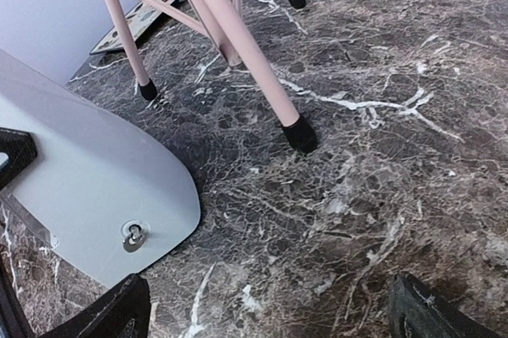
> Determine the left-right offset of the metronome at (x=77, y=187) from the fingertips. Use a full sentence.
To be in line with the metronome at (x=77, y=187), the fingertips should slide 4.5 inches to the left.
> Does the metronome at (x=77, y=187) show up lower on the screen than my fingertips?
No.
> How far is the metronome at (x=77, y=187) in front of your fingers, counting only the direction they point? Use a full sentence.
Only counting the approach direction, the metronome at (x=77, y=187) is forward of the fingertip plane by 2.5 inches.
